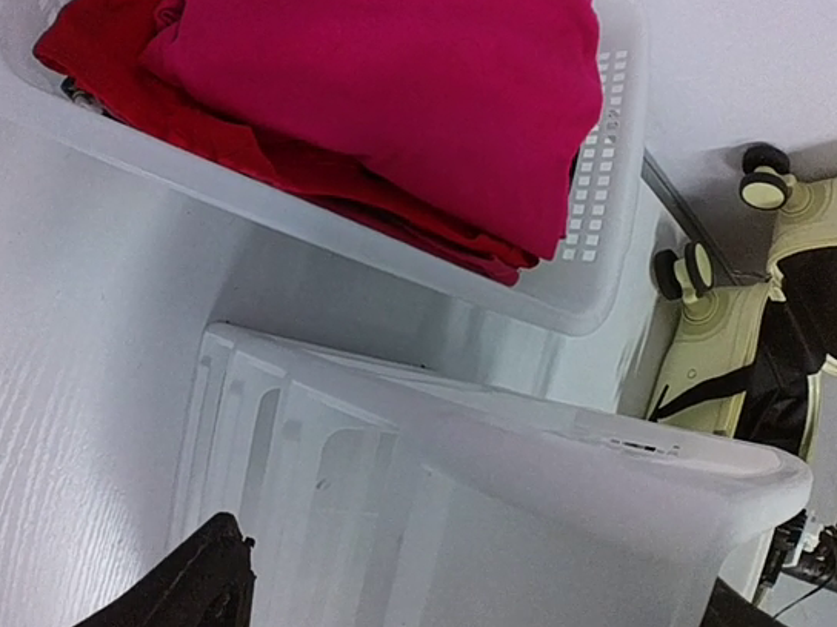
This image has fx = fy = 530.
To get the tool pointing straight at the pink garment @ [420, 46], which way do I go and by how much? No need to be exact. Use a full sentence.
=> Along its own axes, the gripper should go toward the pink garment @ [420, 46] by 0 inches left and 3 inches up.
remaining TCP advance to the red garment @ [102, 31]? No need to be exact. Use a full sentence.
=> Moving straight along its axis, the tool tip reaches the level of the red garment @ [102, 31] after 5 inches.
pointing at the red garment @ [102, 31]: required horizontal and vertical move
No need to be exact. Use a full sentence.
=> Before approaching the red garment @ [102, 31], the arm must first move 5 inches left and 4 inches up.
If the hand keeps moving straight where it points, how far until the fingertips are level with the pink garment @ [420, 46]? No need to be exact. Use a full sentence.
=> To be level with the pink garment @ [420, 46], the gripper must still advance 7 inches.
